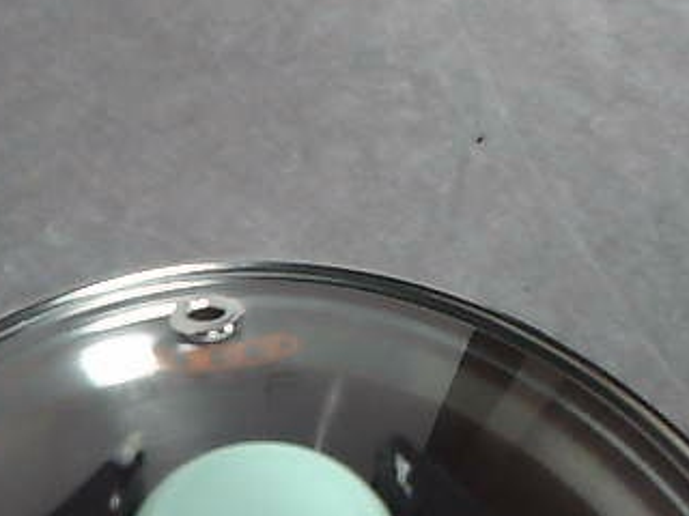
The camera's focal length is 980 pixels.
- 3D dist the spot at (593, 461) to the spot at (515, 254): 24.1 cm
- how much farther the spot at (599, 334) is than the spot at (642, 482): 21.3 cm
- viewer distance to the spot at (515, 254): 39.9 cm
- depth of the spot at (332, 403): 17.0 cm
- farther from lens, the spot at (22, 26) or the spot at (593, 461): the spot at (22, 26)
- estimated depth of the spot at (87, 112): 44.3 cm
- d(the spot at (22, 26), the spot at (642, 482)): 42.1 cm
